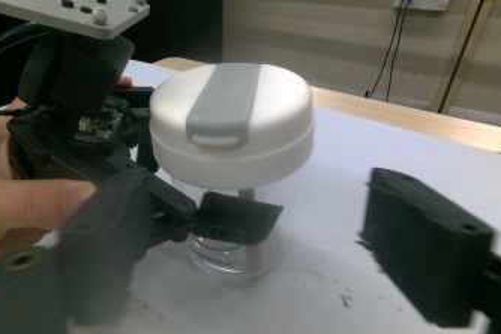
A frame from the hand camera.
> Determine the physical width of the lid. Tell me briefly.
Something like 73 mm.
